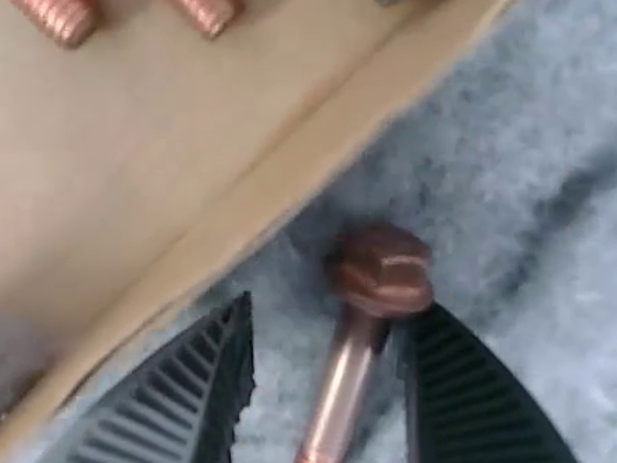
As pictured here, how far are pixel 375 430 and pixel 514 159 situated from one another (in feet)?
0.20

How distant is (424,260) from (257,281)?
3.4 centimetres

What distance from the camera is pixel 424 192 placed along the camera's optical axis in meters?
0.12

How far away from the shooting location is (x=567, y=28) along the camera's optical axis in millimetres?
107

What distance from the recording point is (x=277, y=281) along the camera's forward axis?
123 mm

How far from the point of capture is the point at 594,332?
4.75 inches

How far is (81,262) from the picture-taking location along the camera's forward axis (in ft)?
0.41

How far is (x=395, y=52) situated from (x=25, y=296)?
0.09 m

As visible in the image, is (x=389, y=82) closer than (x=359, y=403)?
Yes

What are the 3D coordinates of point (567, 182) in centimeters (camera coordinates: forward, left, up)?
(11.4, -4.7, 0.9)

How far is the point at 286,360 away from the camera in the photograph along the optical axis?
12.7 centimetres

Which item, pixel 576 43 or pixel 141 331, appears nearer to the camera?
pixel 141 331

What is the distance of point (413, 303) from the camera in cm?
10.5

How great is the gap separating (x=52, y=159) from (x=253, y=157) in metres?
0.04

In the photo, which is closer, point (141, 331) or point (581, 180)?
point (141, 331)

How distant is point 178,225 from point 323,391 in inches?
1.68

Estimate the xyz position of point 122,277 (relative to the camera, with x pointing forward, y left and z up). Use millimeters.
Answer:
(123, 36, -9)

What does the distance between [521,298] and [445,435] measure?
4.2cm

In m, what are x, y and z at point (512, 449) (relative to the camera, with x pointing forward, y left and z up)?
(0.084, -0.027, -0.029)

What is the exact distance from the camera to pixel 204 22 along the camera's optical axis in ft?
0.34

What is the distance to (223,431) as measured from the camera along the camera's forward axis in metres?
0.10
